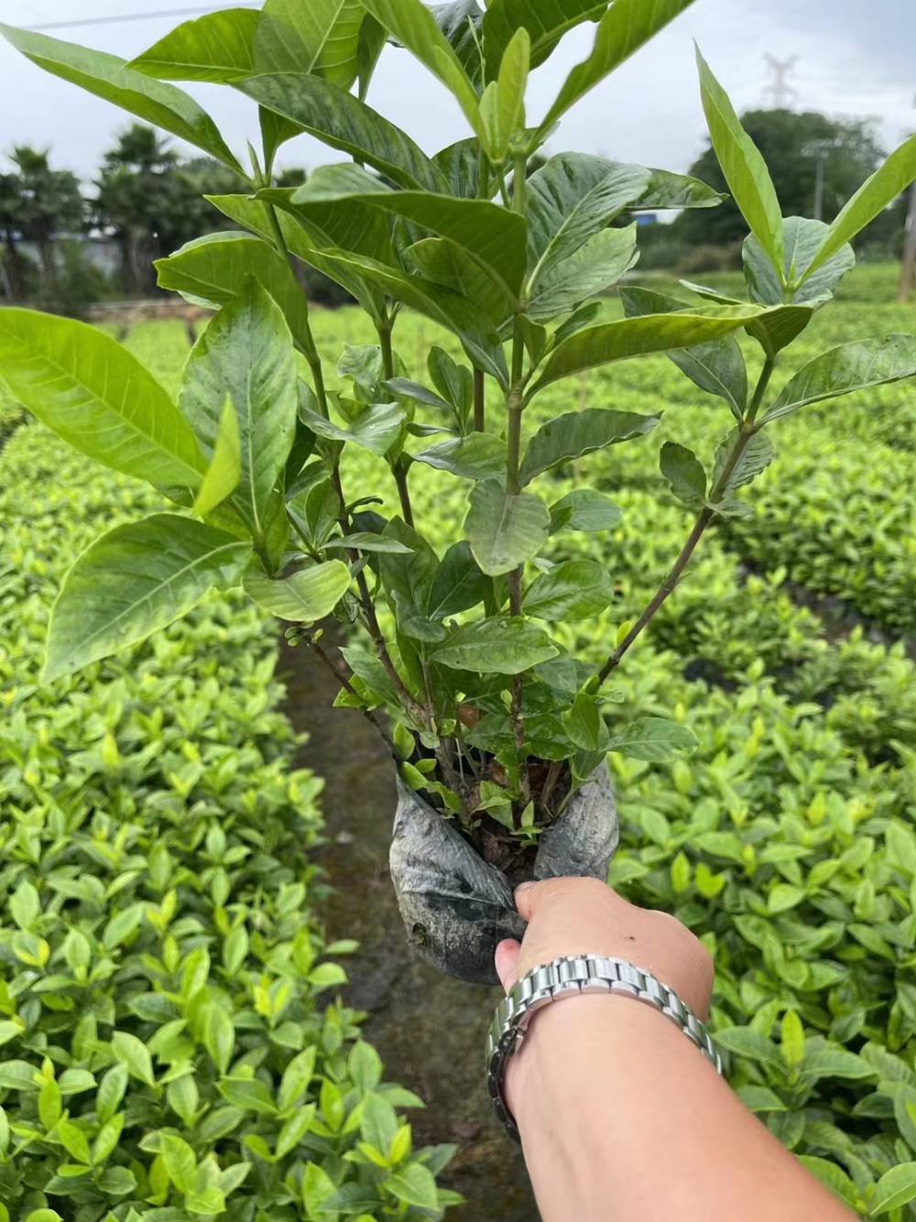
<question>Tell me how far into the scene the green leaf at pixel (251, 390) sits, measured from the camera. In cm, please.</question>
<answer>47.0 cm from the camera.</answer>
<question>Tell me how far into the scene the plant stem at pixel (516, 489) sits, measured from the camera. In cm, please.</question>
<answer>I'd estimate 49.4 cm.</answer>
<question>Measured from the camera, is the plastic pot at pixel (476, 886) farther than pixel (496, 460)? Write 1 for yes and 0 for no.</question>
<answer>1</answer>
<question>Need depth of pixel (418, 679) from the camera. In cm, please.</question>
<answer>It's roughly 60.0 cm from the lens.</answer>
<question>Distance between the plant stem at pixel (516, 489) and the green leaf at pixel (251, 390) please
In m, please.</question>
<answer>About 0.121 m, straight-line.</answer>
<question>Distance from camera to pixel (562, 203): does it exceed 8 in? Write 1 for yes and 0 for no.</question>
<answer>1</answer>
